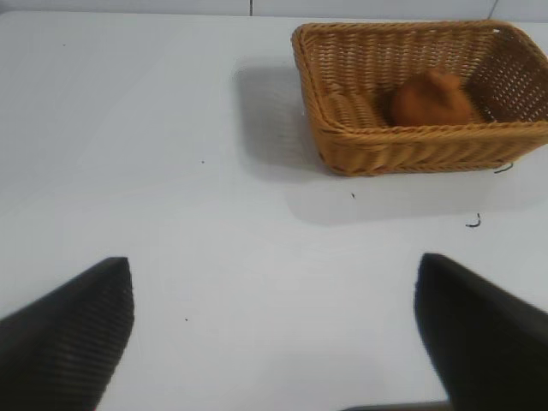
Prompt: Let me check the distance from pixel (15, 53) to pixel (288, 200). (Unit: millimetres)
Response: 413 mm

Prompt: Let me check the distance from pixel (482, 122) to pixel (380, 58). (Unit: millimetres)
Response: 144 mm

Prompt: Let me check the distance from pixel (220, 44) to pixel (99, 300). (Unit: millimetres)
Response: 569 mm

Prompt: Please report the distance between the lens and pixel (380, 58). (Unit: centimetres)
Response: 52.8 cm

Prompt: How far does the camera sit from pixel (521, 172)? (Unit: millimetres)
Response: 498 mm

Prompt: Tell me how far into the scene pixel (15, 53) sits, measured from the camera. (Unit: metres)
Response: 0.572 m

